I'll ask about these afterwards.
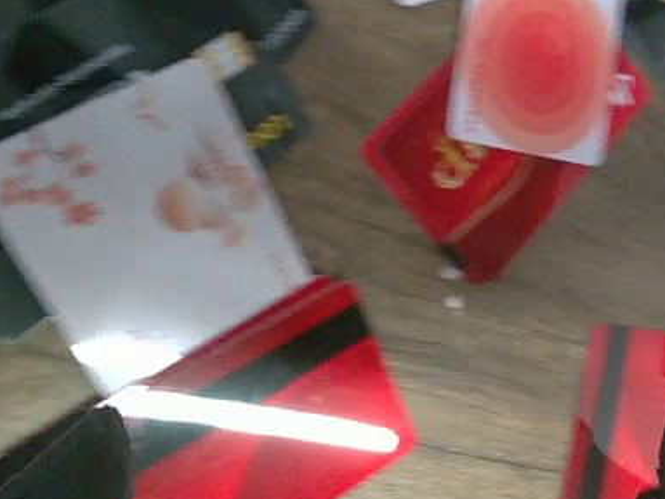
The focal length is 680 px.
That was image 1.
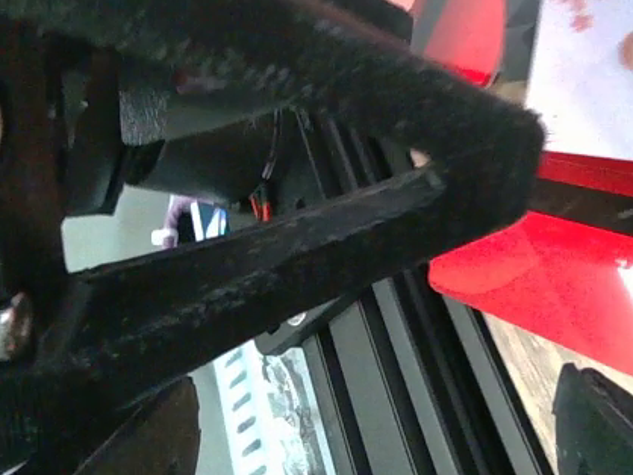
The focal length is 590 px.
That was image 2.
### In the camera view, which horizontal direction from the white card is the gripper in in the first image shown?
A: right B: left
A

